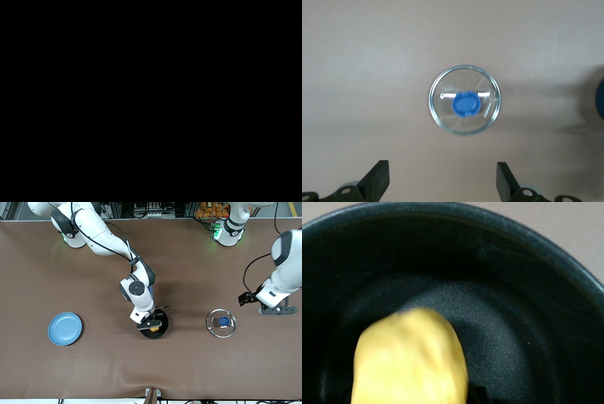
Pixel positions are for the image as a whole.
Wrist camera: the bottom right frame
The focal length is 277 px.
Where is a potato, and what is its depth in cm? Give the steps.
Pixel: (407, 382)
Edge pixels: (352, 388), (467, 388)
Apparent size = 467 − 352 = 115 px
Physical size ≈ 4.9 cm
Distance from the camera = focal length × physical size ÷ apparent size = 277 × 4.9 ÷ 115 = 11.8 cm
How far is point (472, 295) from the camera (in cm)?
16.6
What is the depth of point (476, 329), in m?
0.17
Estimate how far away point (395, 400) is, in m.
0.11
